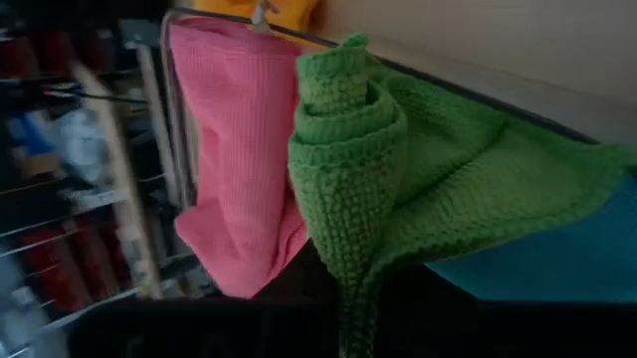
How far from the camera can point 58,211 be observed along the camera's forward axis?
3.925m

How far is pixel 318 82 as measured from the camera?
7.6cm

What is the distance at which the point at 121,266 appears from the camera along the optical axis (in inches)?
159.09

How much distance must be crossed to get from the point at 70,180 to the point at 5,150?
253.4cm

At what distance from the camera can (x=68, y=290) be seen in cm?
379.6

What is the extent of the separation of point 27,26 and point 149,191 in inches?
82.87

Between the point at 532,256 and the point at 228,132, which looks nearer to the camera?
the point at 532,256

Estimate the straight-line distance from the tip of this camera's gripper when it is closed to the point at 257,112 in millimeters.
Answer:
68

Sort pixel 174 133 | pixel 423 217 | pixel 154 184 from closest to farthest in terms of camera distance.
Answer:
1. pixel 423 217
2. pixel 174 133
3. pixel 154 184

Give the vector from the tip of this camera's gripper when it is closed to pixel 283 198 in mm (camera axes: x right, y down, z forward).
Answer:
(-28, -11, 44)

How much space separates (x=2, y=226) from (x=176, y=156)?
15.229ft

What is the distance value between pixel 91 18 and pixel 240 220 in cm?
39.9

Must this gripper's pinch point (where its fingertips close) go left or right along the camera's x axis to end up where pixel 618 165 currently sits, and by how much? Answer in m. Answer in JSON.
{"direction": "right", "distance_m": 0.089}

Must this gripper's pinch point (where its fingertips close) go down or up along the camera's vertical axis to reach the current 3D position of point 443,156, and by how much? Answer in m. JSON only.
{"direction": "up", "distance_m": 0.026}

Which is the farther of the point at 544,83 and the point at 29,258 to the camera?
the point at 29,258

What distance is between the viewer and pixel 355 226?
2.97 inches

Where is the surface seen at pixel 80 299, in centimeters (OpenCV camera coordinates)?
(-289.3, 141.8, 382.9)

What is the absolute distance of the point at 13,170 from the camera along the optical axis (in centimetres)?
368.7

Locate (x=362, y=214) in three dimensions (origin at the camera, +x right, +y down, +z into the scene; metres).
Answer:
(0.010, 0.008, 0.075)

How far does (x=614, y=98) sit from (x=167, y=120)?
0.554 m

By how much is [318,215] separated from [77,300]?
494.9 centimetres

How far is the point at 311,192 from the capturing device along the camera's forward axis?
0.247ft

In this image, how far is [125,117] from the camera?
2.098m

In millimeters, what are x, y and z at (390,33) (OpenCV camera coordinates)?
(41, -87, 188)

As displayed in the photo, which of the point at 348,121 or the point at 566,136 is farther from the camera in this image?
the point at 566,136

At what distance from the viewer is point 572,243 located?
119 millimetres

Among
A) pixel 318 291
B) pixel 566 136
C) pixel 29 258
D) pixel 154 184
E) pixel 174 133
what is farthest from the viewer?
pixel 29 258
